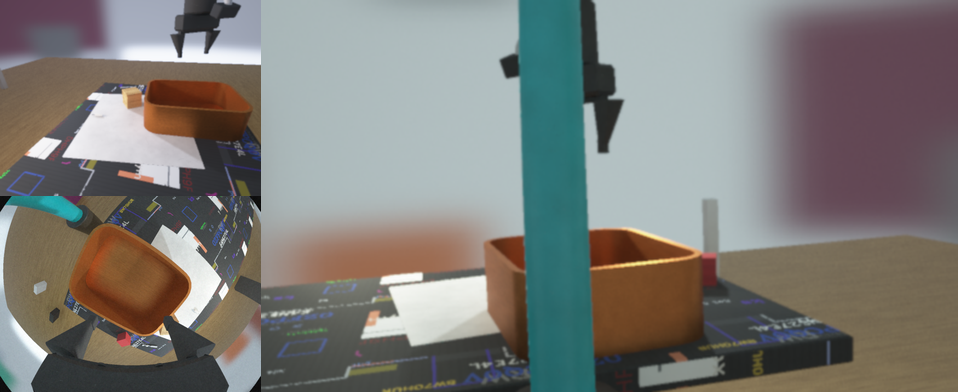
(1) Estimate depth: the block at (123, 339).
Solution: around 33.7 cm
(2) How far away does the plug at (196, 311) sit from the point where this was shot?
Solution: around 31.8 cm
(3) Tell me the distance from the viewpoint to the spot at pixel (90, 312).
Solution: around 34.7 cm
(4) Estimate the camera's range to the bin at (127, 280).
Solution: around 29.3 cm
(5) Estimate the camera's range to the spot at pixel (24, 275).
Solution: around 118.6 cm
